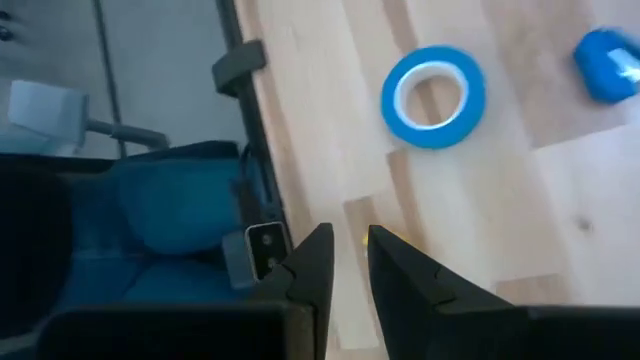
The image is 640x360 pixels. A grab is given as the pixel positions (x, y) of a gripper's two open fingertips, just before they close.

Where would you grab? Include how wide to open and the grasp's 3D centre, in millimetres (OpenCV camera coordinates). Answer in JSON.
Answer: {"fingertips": [[384, 142], [492, 56]], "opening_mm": 84, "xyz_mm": [76, -52, 216]}

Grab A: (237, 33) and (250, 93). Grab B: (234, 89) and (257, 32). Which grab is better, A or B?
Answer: A

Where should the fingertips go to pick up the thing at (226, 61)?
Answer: [[232, 42], [245, 90]]

